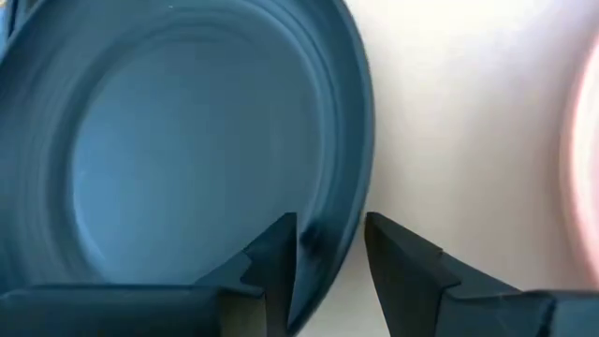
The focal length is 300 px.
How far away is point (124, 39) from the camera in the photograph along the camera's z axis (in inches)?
6.30

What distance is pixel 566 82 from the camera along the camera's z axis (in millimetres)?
106

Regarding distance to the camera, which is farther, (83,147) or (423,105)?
(83,147)

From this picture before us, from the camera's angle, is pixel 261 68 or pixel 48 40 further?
pixel 48 40

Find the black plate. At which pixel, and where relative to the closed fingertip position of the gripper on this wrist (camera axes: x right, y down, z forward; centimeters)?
(187, 160), offset (-6.5, -2.4, 3.5)

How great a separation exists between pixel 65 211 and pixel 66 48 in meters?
0.09

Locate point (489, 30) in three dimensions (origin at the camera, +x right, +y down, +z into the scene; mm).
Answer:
(73, -55, 118)

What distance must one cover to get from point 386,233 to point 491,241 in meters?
0.05

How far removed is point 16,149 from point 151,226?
3.52 inches

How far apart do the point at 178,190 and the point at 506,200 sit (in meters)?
0.14

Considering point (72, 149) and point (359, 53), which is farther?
point (72, 149)

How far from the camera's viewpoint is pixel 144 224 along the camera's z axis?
0.15 m

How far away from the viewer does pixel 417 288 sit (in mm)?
68

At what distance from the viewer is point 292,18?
0.13 metres

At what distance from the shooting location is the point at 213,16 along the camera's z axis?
146 millimetres

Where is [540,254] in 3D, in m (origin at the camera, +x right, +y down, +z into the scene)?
(0.079, 0.028, 0.099)

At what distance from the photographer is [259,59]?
0.462ft

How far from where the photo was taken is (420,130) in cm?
11.9
